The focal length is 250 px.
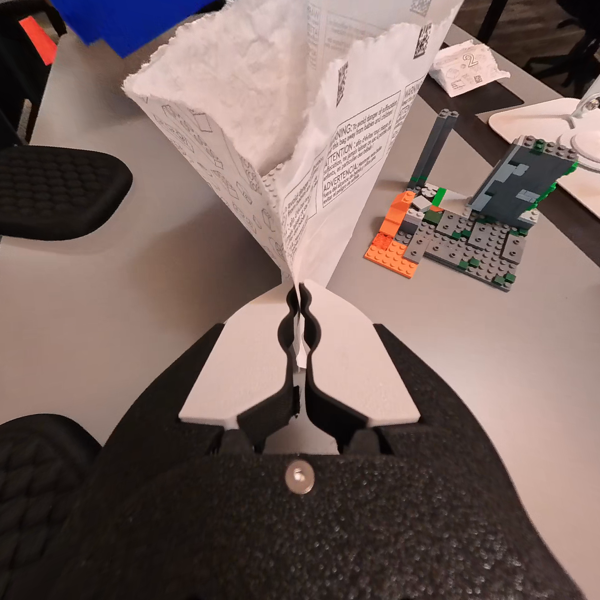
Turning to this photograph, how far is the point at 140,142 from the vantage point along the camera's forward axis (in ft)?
1.119

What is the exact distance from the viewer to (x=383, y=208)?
280 mm

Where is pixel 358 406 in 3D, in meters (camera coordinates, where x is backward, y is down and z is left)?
(-0.067, 0.028, -0.016)

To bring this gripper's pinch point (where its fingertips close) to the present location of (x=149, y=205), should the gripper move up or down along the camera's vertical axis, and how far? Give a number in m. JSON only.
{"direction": "up", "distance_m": 0.099}

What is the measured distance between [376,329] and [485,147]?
37.9cm

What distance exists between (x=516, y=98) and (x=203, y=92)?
49.4 cm

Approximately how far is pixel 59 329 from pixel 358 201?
0.267 metres

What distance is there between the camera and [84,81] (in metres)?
0.421

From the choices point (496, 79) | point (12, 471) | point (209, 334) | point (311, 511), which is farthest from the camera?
point (496, 79)

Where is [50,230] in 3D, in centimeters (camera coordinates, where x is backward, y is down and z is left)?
(-25.6, -7.0, 25.4)

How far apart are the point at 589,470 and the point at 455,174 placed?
0.975ft

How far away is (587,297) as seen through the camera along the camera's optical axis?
0.744 ft

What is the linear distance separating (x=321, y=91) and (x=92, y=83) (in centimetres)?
57.2

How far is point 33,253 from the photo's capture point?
0.258 m

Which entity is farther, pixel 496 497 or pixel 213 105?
pixel 213 105

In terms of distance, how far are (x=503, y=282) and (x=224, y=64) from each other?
264 millimetres

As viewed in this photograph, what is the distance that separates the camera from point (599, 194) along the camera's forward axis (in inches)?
11.03

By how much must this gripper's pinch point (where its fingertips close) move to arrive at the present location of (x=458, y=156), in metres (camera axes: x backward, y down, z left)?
(-0.174, -0.173, -0.201)

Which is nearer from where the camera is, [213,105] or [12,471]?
[213,105]

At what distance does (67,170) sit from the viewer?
0.941ft

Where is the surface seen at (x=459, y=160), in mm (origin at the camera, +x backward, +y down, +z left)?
(-315, -175, -200)

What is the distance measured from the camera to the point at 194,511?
0.147ft

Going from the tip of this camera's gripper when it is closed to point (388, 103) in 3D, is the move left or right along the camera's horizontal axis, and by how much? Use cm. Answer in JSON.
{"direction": "right", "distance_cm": 3.5}

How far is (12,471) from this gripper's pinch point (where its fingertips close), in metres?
0.213

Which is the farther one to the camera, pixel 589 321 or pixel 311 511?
pixel 589 321

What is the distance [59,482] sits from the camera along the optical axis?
154mm

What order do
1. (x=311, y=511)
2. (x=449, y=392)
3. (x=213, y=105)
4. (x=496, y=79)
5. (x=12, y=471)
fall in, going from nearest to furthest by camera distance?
(x=311, y=511) < (x=449, y=392) < (x=213, y=105) < (x=12, y=471) < (x=496, y=79)
